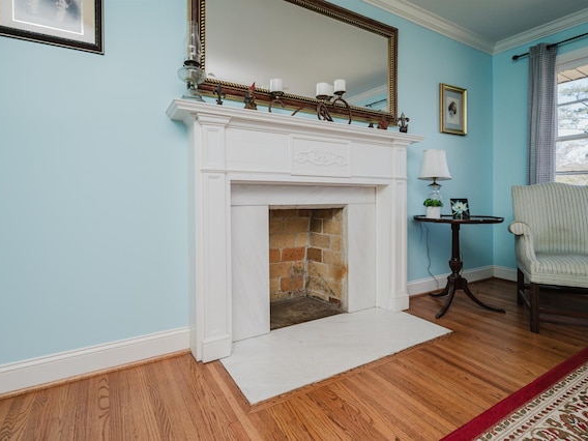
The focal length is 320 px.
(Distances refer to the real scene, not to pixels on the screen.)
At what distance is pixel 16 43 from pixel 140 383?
5.59ft

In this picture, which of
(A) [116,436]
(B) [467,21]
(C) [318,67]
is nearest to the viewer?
(A) [116,436]

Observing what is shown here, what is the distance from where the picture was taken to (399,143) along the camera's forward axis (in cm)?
245

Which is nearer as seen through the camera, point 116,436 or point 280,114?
point 116,436

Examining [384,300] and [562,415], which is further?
[384,300]

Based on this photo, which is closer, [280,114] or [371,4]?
[280,114]

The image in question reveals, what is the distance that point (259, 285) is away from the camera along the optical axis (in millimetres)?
2076

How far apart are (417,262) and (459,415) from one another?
178 centimetres

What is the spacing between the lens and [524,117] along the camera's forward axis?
3.27 meters

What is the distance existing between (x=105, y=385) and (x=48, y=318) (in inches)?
17.0

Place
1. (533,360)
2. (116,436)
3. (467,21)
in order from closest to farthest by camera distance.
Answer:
1. (116,436)
2. (533,360)
3. (467,21)

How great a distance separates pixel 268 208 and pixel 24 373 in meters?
1.50

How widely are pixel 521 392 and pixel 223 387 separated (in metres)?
1.35

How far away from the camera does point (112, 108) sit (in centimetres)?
165

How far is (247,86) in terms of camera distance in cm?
201

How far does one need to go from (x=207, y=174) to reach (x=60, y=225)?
0.76 metres

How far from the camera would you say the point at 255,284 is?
2060 millimetres

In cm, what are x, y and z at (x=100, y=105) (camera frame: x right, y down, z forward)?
(-100, -60, 163)

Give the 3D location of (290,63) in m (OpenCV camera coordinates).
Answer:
(-0.03, -1.07, 2.15)

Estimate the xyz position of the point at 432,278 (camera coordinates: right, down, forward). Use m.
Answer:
(1.32, 0.56, 3.04)

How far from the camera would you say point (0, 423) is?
1242mm

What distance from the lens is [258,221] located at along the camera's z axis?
207 centimetres

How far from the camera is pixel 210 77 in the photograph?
189cm
